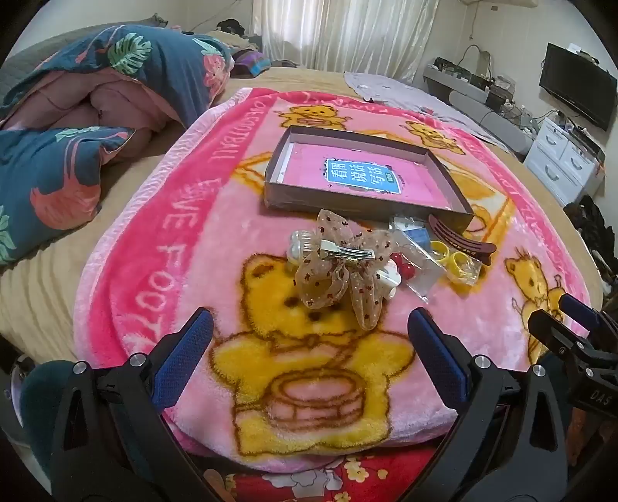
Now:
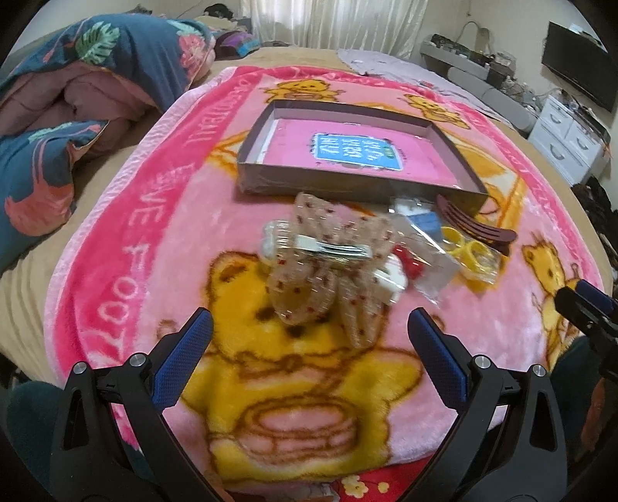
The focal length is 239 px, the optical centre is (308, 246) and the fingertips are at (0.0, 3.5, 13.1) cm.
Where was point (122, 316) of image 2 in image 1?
[159, 305]
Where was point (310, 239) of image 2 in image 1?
[331, 243]
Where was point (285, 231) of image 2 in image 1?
[307, 239]
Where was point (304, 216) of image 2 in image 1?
[325, 226]
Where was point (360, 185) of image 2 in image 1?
[366, 206]
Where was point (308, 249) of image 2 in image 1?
[330, 250]
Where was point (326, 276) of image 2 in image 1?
[342, 271]
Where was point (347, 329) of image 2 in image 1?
[356, 313]
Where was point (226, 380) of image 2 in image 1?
[259, 354]
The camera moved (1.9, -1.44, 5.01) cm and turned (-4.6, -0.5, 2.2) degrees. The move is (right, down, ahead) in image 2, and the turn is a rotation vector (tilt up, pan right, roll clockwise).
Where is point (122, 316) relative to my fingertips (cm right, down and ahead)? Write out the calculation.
In image 1: (159, 305)
Lens distortion: too large to triangulate
Depth: about 15.6 cm
Right of the camera: about -16.4 cm
Down from the camera: about 6.3 cm
From the fingertips = (right, down, depth) - fingertips = (-16.4, 6.3, 15.6) - (0.0, 3.5, 13.1) = (-16.4, 2.8, 2.5) cm
Between the fingers? no
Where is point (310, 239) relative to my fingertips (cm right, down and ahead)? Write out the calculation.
In image 1: (331, 243)
Lens distortion: small
Without the rotation = (331, 243) rotated by (4.6, 0.5, -2.2) degrees = (333, 223)
Parallax in x = 333 - 310 = 23 px
Pixels from centre = 333 - 308 = 25 px
Depth = (focal length * move right - pixels from centre * move ahead) / parallax = (239 * 1.9 - 25 * 5.01) / 23 = (454.1 - 125.25) / 23 = 328.85 / 23 = 14.3 cm
Right of the camera = (x - centre x) * depth / focal length = (310 - 308) * 14.3 / 239 = 0.1 cm
Down from the camera = (y - centre y) * depth / focal length = (239 - 246) * 14.3 / 239 = -0.4 cm
From the fingertips = (right, down, depth) - fingertips = (0.1, -0.4, 14.3) - (0.0, 3.5, 13.1) = (0.1, -3.9, 1.2) cm
Between the fingers? no
